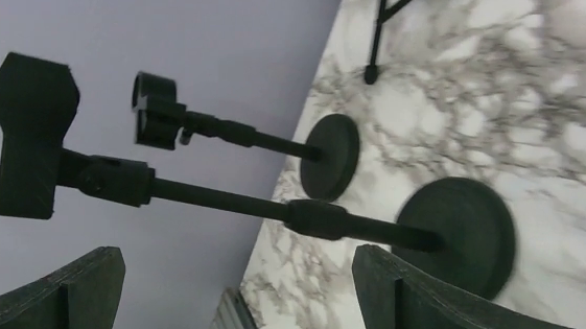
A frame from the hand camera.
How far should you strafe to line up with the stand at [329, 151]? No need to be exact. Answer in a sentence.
For the fingers to line up with the stand at [329, 151], the hand should shift 10cm right.
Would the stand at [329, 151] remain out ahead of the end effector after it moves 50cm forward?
nope
